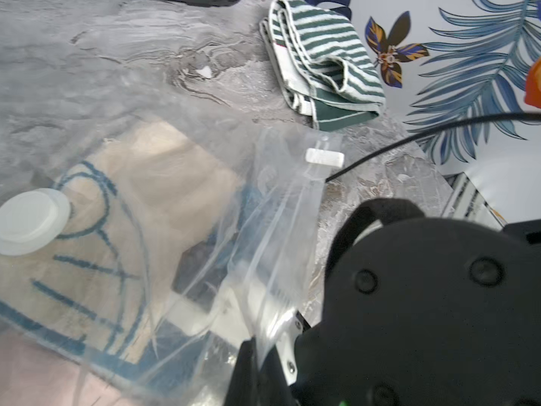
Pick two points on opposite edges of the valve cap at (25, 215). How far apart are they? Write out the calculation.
True span: about 4.8 cm
Opposite edges: (15, 195), (41, 247)
Span in pixels = sqrt((41 - 15)^2 + (247 - 195)^2) = 58 px
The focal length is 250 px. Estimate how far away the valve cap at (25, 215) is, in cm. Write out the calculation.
Distance from the camera = focal length * true span / span in pixels = 250 * 4.8 / 58 = 20.7 cm
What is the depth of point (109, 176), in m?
0.256
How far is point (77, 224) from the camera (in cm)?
23.3
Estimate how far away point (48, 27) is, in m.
0.278
